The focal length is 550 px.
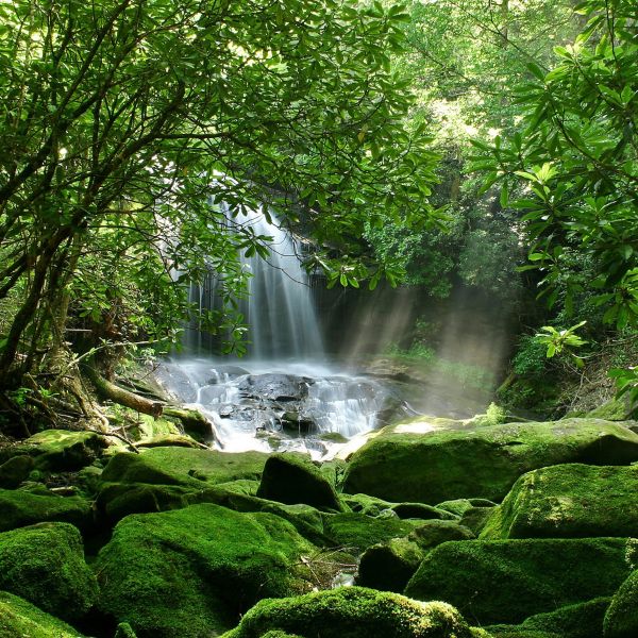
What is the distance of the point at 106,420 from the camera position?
8.34 metres

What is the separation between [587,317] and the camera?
15.7 m

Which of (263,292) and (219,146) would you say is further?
(263,292)

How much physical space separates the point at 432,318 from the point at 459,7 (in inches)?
493

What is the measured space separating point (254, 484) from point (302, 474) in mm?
936

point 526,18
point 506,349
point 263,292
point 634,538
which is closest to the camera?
point 634,538

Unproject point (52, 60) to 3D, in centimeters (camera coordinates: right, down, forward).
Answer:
(-179, -174, 369)

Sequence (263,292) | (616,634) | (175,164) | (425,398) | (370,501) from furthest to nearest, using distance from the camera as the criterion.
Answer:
(263,292), (425,398), (370,501), (175,164), (616,634)

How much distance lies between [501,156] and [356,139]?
3.30ft

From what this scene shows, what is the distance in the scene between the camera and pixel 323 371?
22.5 meters

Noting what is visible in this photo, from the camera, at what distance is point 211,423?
12398 millimetres

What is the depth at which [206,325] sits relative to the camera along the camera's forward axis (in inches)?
185

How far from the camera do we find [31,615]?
2.38m

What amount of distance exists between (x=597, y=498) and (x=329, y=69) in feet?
10.7

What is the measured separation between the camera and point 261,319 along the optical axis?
84.6ft

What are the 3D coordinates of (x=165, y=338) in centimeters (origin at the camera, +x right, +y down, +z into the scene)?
(-138, 18, 493)

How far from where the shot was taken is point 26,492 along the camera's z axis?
4.16 m

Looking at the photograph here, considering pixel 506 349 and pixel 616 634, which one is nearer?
pixel 616 634

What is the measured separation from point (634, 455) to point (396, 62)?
1209cm

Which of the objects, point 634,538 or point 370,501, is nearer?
point 634,538

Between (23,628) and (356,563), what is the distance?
8.26 feet

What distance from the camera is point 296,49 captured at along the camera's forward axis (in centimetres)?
342

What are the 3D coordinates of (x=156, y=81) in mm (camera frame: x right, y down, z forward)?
(-946, -1386, 3203)
